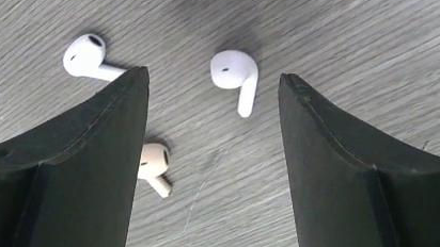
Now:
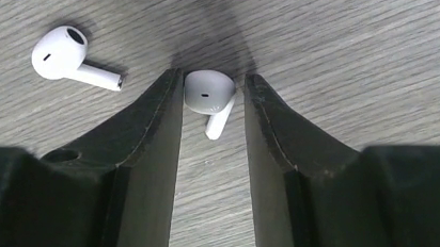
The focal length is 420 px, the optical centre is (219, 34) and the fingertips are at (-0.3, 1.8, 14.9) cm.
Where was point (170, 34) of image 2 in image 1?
[168, 33]
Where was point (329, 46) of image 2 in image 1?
[304, 28]
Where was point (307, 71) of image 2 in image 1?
[290, 54]
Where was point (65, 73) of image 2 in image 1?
[89, 72]
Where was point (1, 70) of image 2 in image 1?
[48, 77]
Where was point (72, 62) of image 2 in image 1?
[94, 62]
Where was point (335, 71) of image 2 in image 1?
[316, 52]
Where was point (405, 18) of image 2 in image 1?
out of view
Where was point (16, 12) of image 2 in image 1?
[53, 27]
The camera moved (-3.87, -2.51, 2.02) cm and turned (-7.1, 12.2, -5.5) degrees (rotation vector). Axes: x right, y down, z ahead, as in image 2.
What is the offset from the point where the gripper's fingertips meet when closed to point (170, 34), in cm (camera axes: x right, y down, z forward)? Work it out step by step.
Match in image 1: (168, 33)
Lens distortion: small
Corrected for the turn = (168, 33) rotated by (7.1, -12.2, 5.5) degrees = (75, -31)
Shift in x = 75 − 170 = -95 px
Pixels from centre = 75 − 219 = -144 px
Depth = (focal length × move right − pixels from centre × move ahead) ÷ shift = (420 × (-3.87) − (-144) × 2.02) ÷ (-95) = (-1625.4 − (-290.88)) ÷ (-95) = -1334.52 ÷ (-95) = 14.0 cm
Right of the camera = (x − centre x) × depth ÷ focal length = (170 − 219) × 14.0 ÷ 420 = -1.6 cm
Down from the camera = (y − centre y) × depth ÷ focal length = (34 − 34) × 14.0 ÷ 420 = 0.0 cm
Offset = (right, down, depth) − fingertips = (-1.6, 0.0, 14.0) − (-0.3, 1.8, 14.9) = (-1.3, -1.8, -0.9) cm
Is that point where the fingertips would close? maybe
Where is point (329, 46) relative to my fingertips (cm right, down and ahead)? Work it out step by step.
Match in image 1: (304, 28)
Lens distortion: small
Corrected for the turn = (304, 28) rotated by (7.1, -12.2, 5.5) degrees = (216, -20)
Shift in x = 216 − 329 = -113 px
Pixels from centre = 216 − 219 = -3 px
Depth = (focal length × move right − pixels from centre × move ahead) ÷ shift = (420 × (-3.87) − (-3) × 2.02) ÷ (-113) = (-1625.4 − (-6.06)) ÷ (-113) = -1619.34 ÷ (-113) = 14.3 cm
Right of the camera = (x − centre x) × depth ÷ focal length = (329 − 219) × 14.3 ÷ 420 = 3.7 cm
Down from the camera = (y − centre y) × depth ÷ focal length = (46 − 34) × 14.3 ÷ 420 = 0.4 cm
Offset = (right, down, depth) − fingertips = (3.7, 0.4, 14.3) − (-0.3, 1.8, 14.9) = (4.0, -1.4, -0.6) cm
Is that point where the fingertips would close? maybe
